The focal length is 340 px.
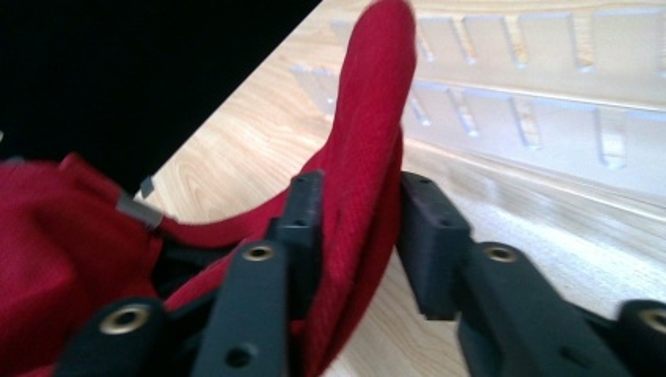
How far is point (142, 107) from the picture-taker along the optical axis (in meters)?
0.879

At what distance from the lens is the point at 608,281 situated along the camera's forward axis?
17.1 cm

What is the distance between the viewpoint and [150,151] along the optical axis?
0.942 meters

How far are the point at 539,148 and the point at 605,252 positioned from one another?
2.54 inches

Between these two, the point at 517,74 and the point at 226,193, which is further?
the point at 226,193

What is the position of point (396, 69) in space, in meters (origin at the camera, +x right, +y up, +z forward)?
(0.015, 0.028, 0.081)

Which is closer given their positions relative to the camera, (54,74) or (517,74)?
(517,74)

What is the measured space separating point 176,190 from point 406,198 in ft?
1.421

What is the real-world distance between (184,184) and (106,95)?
0.562 m

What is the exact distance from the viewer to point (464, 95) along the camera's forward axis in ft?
0.653

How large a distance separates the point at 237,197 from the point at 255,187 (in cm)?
2.4

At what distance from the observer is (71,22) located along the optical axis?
73.7cm

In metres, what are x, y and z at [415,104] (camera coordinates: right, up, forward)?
(0.059, 0.060, 0.243)

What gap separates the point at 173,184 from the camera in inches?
18.67

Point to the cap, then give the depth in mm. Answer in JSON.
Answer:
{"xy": [374, 101], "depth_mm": 81}

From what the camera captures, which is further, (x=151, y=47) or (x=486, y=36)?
(x=151, y=47)

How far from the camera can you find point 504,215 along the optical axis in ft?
0.712

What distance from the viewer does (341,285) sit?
0.242 ft
